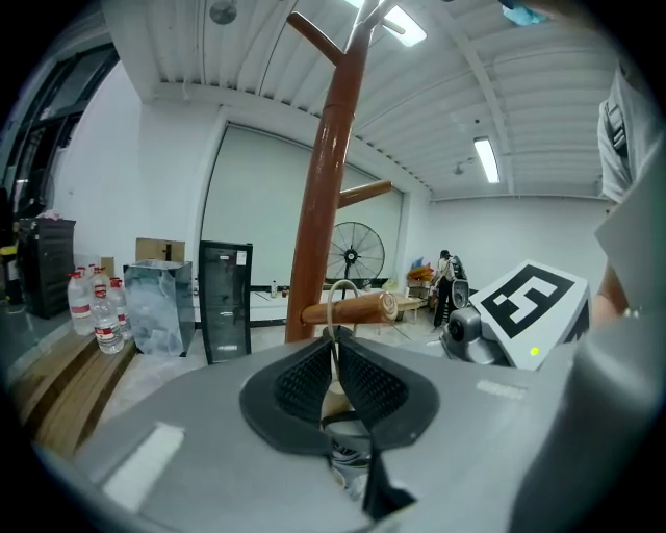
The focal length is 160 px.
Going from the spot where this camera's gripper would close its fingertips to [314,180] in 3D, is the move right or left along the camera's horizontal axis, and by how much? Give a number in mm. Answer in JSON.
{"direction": "left", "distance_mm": 26}

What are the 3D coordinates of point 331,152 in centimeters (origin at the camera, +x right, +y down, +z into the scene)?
(-0.4, -9.8, 12.2)

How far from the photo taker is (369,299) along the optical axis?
0.09 m

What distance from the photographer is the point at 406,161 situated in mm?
2494

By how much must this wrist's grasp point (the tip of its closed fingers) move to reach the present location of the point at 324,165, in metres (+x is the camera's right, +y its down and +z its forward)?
(-0.018, -0.139, 0.013)

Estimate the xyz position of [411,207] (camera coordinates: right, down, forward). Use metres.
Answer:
(1.644, -1.203, 3.106)

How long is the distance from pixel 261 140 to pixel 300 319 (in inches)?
95.64

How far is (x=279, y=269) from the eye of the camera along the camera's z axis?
80.62 inches

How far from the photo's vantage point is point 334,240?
5.939 feet

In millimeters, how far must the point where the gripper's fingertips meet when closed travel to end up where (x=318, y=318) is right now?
32

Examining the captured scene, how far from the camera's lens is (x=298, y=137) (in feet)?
5.91

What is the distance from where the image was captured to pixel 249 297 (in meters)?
1.10

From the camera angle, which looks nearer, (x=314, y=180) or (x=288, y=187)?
(x=314, y=180)

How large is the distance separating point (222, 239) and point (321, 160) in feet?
6.61

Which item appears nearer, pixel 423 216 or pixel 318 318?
pixel 318 318

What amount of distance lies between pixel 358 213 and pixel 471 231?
262.3 centimetres

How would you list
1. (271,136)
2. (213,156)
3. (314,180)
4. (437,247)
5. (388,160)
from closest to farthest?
(314,180) < (213,156) < (271,136) < (388,160) < (437,247)

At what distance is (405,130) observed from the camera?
171.5 centimetres

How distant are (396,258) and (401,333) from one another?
1.73 metres

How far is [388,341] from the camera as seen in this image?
184.0 cm

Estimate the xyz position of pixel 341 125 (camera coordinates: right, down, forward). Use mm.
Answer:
(6, -128, 118)

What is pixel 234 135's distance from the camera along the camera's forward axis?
1.45 meters

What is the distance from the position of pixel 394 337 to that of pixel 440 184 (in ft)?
11.17

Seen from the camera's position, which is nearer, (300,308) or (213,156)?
(300,308)

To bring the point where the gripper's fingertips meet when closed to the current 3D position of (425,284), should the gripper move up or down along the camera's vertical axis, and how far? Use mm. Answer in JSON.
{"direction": "down", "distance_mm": 482}

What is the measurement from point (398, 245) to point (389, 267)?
0.53 m

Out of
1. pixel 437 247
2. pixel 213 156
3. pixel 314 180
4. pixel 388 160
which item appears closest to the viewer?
pixel 314 180
